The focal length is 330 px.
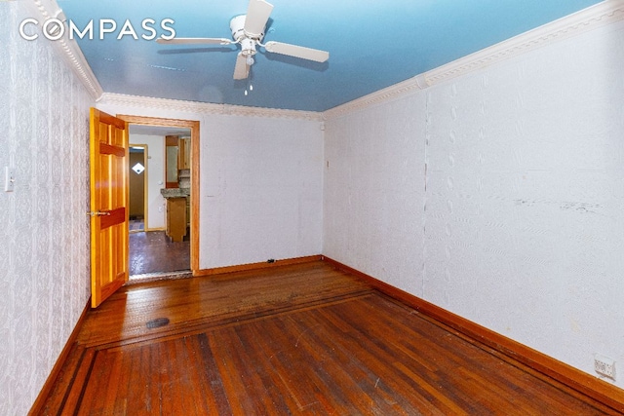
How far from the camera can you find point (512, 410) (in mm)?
1984

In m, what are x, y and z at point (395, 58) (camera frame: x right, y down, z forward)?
(0.73, -1.31, 2.89)

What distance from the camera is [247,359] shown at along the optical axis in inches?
99.3

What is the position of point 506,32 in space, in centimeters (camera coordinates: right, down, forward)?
(141, -127, 239)

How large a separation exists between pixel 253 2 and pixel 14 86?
4.13 feet

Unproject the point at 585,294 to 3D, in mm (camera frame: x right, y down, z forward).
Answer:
(1808, 574, 2182)

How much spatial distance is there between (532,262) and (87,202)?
155 inches

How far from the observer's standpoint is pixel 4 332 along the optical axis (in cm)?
152

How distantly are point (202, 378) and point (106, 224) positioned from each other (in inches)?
80.4

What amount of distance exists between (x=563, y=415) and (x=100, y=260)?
154 inches

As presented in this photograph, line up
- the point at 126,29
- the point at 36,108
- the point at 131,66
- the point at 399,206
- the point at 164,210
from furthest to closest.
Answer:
the point at 164,210, the point at 399,206, the point at 131,66, the point at 126,29, the point at 36,108

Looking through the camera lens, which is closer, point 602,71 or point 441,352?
point 602,71

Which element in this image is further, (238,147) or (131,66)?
(238,147)

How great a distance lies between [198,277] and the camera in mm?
4570

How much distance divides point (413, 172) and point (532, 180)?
1.26m

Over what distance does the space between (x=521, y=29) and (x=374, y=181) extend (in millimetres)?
2201

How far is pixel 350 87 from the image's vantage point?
3758mm

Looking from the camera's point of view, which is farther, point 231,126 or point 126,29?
point 231,126

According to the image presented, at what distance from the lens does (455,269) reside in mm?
3102

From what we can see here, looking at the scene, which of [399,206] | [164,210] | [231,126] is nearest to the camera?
[399,206]

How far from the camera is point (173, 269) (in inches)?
192

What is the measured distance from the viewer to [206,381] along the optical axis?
2.25 meters

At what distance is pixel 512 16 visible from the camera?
214cm
